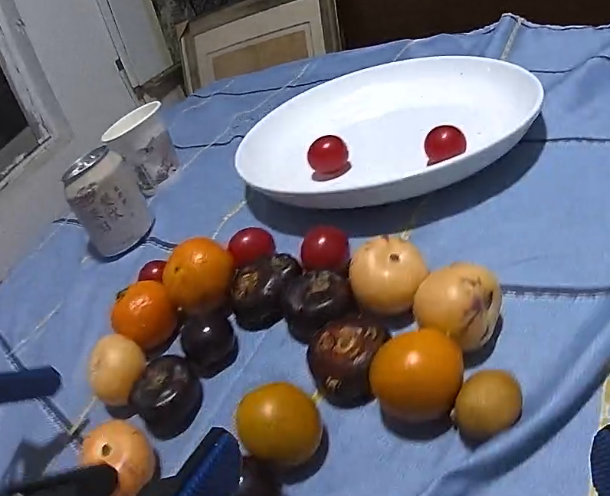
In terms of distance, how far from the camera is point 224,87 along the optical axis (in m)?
0.768

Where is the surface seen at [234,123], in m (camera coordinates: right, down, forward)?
(-0.094, -0.157, 0.581)

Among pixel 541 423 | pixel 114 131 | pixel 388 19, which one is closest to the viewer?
pixel 541 423

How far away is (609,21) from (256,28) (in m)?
1.066

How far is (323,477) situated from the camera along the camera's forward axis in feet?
0.602

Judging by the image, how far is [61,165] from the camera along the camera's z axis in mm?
1394

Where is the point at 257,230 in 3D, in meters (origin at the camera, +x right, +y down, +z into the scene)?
(-0.031, -0.012, 0.307)

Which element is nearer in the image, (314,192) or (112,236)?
(314,192)

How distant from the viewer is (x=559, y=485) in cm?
13.9

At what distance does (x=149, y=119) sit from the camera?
1.503 ft

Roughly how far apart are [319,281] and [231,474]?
152mm

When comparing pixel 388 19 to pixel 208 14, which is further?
pixel 208 14

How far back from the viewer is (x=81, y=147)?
1.440 metres

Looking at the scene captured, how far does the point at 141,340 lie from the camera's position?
0.279 meters

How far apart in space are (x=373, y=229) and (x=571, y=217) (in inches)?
4.92

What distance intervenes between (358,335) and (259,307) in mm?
71

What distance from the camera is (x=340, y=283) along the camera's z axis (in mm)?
246
